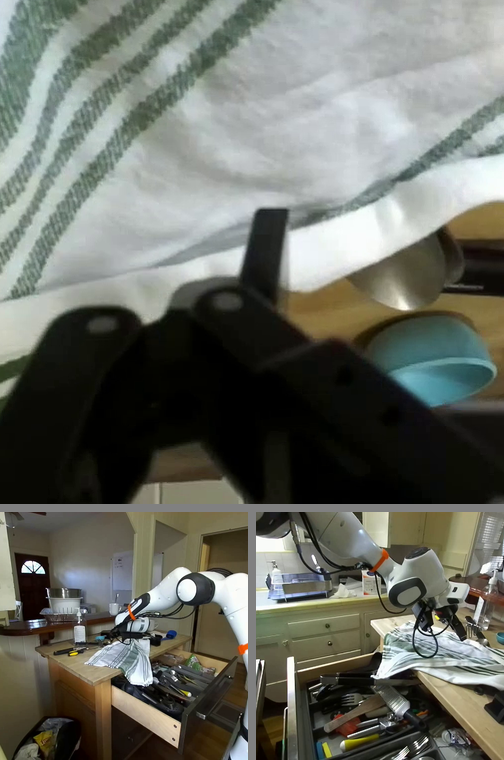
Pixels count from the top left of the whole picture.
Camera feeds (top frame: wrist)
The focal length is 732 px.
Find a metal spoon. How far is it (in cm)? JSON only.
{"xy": [404, 278], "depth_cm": 27.4}
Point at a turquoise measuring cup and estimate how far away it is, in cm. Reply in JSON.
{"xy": [427, 356], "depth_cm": 35.5}
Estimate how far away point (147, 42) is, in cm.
17.4
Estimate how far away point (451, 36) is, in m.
0.192
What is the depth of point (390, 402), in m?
0.088
